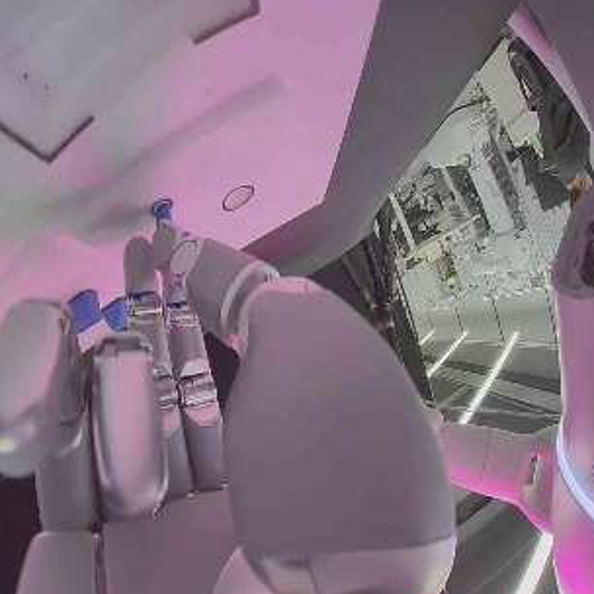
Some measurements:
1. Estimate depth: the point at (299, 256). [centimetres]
44.7 centimetres.
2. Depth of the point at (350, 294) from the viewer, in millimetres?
722 millimetres.
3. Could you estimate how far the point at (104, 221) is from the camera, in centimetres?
10.4 centimetres.
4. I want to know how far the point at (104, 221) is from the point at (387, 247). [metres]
0.648 metres.
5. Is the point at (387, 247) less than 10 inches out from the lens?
Nope.
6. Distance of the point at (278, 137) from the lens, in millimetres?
138 millimetres.
